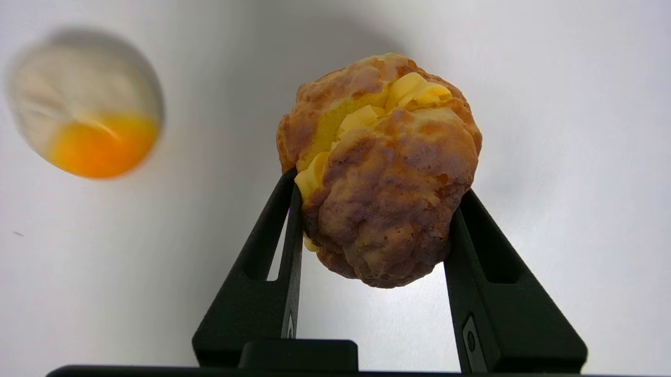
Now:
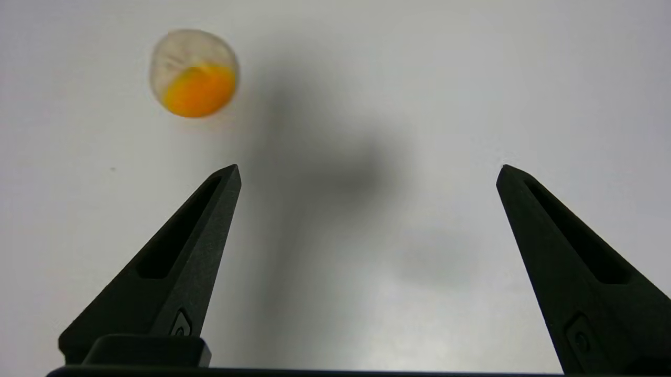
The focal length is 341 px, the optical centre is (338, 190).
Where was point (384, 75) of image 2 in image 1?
hidden
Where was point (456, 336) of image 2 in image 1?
out of view
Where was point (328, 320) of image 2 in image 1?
out of view
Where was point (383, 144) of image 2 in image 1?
hidden
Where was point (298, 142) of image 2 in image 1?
[259, 202]
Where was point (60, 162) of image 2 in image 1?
out of view
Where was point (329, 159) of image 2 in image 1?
hidden
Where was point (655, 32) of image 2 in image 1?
out of view
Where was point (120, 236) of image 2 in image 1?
[54, 311]
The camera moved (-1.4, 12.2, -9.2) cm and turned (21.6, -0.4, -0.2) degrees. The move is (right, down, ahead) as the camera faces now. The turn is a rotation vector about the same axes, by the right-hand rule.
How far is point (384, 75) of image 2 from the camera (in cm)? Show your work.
Match in image 1: hidden, so can't triangulate
Depth by eye ≈ 28.6 cm
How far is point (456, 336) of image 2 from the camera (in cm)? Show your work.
Match in image 1: out of view, so can't triangulate
Depth by eye ≈ 25.5 cm
